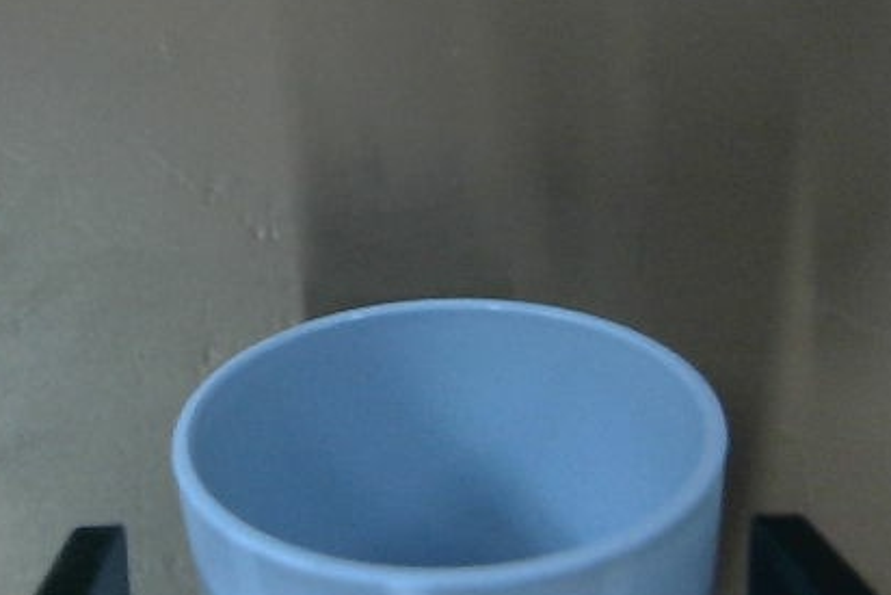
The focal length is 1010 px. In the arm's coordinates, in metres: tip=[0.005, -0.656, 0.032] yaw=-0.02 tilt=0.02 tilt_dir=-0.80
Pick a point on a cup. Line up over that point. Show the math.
Cup: pixel (446, 496)
Spot straight below the gripper: (421, 480)
Gap right in the picture ≈ 0.005 m
Gap up in the picture ≈ -0.004 m
Picture right, in the arm's axes = (cos(yaw), sin(yaw)) = (cos(-0.02), sin(-0.02)) = (1.000, -0.020)
Picture up, in the arm's axes = (-sin(yaw), cos(yaw)) = (0.020, 1.000)
Move = gap right · picture right + gap up · picture up = 0.005 · (1.000, -0.020) + (-0.004) · (0.020, 1.000) = (0.005, -0.004) m
New position = tip + move = (0.005, -0.656) + (0.005, -0.004) = (0.010, -0.660) m
Distance to move = √(0.005² + (-0.004)²) = 0.006 m
Lined up already (within 0.02 m)? 0.006 < 0.02, so yes
